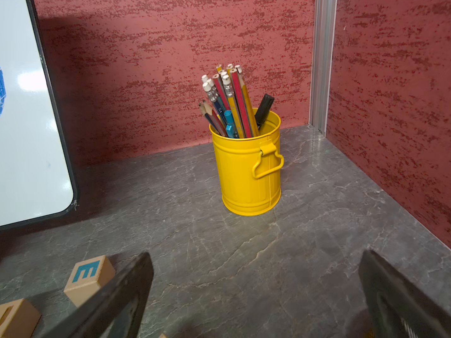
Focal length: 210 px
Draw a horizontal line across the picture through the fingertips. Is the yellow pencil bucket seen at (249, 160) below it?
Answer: No.
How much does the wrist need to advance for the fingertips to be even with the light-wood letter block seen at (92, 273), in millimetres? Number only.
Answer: 71
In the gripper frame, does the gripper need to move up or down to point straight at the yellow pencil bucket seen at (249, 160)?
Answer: down
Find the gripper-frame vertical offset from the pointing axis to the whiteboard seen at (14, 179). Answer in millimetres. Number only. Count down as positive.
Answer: 52
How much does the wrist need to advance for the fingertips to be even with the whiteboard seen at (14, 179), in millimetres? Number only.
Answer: 133
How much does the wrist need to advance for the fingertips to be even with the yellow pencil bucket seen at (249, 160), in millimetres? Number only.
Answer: 154
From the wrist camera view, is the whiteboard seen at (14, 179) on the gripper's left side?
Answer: Yes.
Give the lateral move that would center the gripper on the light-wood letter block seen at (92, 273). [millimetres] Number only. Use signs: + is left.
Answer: 161
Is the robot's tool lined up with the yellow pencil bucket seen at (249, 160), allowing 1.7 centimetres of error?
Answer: No.
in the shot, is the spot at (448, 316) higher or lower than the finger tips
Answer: Lower.
